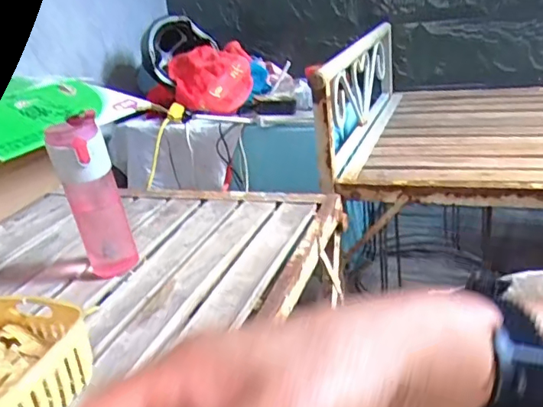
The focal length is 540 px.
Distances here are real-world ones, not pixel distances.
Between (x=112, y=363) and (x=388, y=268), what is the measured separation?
92.7cm

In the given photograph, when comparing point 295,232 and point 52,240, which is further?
point 52,240

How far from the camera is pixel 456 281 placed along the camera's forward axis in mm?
1412

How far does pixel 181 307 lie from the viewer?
669mm

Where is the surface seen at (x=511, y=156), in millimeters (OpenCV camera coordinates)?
(493, -97, 1103)

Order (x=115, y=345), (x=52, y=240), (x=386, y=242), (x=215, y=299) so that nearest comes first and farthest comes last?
(x=115, y=345) → (x=215, y=299) → (x=52, y=240) → (x=386, y=242)

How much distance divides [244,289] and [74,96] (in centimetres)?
55.8

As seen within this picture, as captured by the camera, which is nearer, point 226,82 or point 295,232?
point 295,232

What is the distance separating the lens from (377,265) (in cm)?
139.2

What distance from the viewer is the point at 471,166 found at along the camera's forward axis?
1.077 meters

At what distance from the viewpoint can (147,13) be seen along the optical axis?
167.2cm

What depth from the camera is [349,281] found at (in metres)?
1.408

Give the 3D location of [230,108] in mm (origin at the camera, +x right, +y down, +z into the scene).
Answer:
(-110, -256, 1442)

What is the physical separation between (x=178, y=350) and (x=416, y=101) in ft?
4.985

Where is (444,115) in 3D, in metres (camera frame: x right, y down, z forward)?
(0.455, -0.230, 1.409)

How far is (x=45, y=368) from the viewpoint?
0.501m

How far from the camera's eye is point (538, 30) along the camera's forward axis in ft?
5.100

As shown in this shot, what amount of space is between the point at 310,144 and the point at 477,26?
63.2 cm

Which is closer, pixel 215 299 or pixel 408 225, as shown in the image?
pixel 215 299

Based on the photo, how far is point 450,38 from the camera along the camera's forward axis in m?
1.555

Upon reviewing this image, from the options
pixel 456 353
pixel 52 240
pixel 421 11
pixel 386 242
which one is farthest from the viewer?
pixel 421 11

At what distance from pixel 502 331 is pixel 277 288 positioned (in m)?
0.481

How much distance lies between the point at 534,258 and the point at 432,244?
28.0cm
